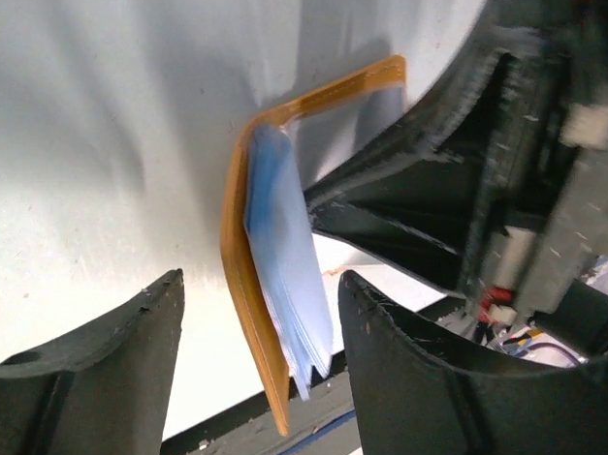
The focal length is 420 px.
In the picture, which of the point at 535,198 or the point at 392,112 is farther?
the point at 392,112

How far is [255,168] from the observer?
0.463 ft

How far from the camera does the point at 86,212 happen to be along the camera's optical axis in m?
0.144

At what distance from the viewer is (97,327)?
0.089m

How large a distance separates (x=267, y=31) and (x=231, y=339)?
0.495 feet

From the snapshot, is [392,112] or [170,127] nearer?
[170,127]

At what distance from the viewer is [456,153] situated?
0.126 metres

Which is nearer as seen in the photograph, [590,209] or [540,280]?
[590,209]

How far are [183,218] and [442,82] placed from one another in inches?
4.28

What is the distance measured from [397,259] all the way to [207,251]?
3.23 inches

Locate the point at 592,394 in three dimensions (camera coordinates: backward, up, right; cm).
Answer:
(-4.0, -1.5, 2.6)

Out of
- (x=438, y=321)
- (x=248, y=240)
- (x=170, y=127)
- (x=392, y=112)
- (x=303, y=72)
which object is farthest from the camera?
(x=438, y=321)

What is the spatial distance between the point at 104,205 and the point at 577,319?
1.415 feet

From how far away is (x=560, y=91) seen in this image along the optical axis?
0.336 feet

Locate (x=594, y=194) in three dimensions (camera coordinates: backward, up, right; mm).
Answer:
(-103, 8, 68)

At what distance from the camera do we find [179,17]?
0.440 feet

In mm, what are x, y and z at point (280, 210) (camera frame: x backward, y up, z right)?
(-142, 6, -8)

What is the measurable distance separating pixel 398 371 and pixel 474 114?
0.254 feet

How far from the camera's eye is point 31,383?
0.048 m

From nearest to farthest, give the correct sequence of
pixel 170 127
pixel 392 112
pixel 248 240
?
pixel 248 240 < pixel 170 127 < pixel 392 112

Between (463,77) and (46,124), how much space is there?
4.84 inches

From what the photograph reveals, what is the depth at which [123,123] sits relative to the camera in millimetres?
138

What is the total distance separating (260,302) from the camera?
0.135m
